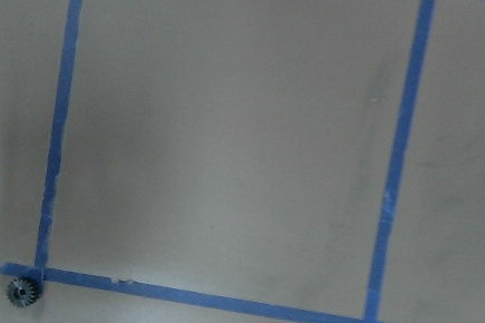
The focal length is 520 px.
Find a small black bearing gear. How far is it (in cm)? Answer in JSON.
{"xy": [23, 290], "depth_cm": 38.4}
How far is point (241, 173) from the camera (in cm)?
37.2
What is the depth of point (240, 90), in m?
0.37
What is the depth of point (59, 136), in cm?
37.8
